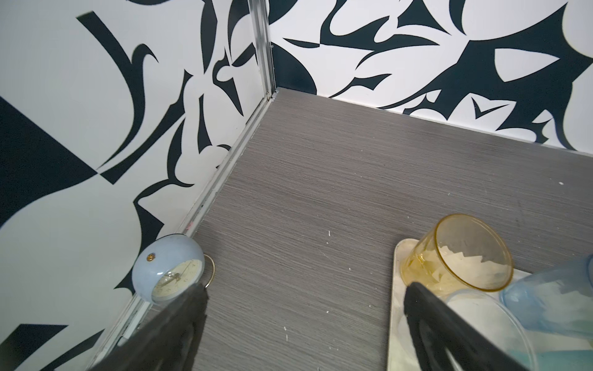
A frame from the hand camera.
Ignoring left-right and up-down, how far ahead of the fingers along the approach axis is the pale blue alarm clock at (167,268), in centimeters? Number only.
13.3
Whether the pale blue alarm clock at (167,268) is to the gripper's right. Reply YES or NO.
NO.
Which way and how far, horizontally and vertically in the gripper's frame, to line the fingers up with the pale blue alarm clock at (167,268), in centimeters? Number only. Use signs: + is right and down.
[-17.5, 13.4]
